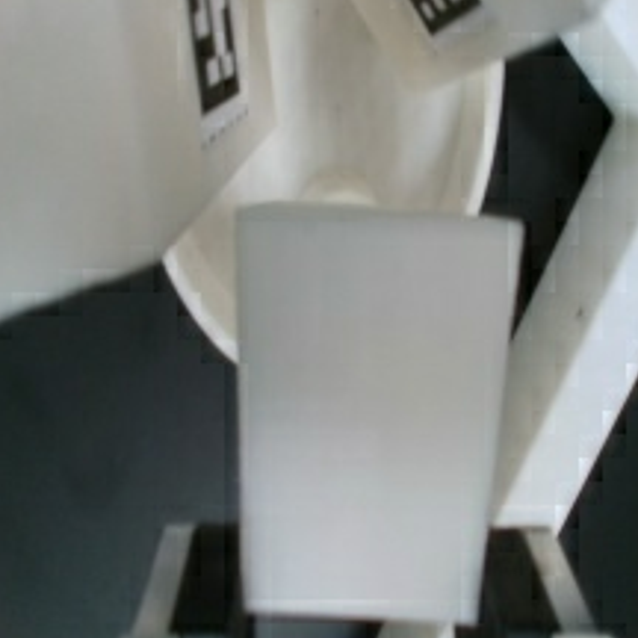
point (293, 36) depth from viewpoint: 5.5 inches
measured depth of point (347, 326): 2.7 inches
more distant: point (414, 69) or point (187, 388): point (187, 388)
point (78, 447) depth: 6.8 inches
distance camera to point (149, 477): 6.9 inches
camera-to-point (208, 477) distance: 7.0 inches
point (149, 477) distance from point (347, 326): 5.2 inches
